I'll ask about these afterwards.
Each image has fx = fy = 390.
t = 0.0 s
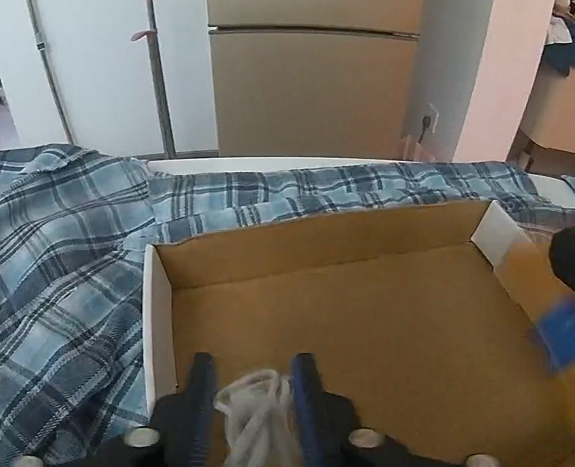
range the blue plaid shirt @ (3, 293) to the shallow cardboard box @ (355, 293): 0.224 m
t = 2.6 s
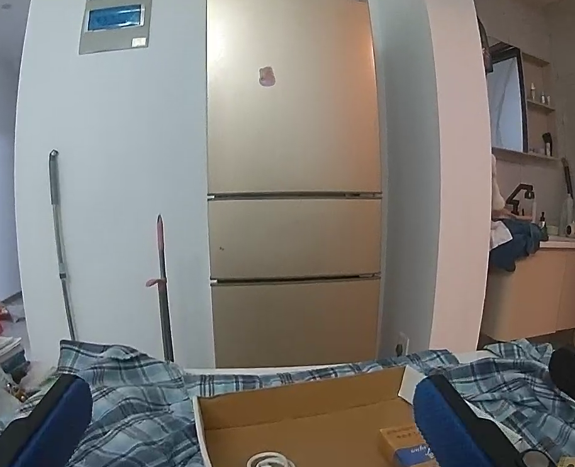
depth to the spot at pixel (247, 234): 1.107 m
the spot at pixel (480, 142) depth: 1.277 m
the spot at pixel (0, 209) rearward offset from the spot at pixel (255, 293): 1.711 m
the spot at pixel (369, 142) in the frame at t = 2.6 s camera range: 1.141 m
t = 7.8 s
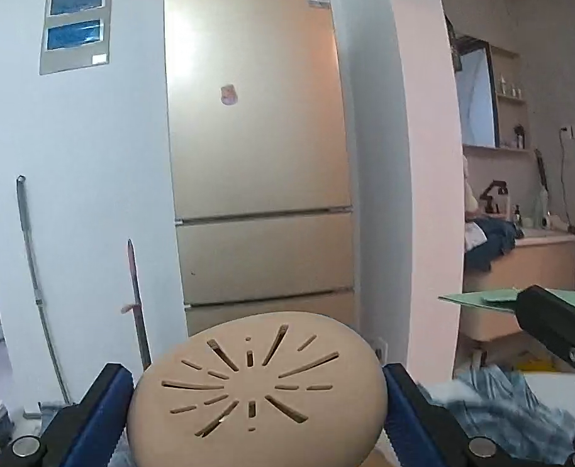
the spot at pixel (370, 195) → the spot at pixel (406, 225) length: 0.302 m
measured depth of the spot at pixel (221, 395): 0.095 m
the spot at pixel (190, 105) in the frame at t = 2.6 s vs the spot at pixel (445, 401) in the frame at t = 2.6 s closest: the spot at pixel (445, 401) in the frame at t = 2.6 s
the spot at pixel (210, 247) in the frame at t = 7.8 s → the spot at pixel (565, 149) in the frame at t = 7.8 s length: 1.945 m
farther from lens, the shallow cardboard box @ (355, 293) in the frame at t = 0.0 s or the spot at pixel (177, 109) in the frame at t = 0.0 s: the spot at pixel (177, 109) in the frame at t = 0.0 s
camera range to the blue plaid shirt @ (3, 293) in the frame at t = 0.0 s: 0.193 m
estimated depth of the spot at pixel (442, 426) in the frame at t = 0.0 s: 0.173 m
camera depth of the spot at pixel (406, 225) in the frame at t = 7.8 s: 1.338 m
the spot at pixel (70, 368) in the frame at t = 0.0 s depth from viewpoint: 0.161 m
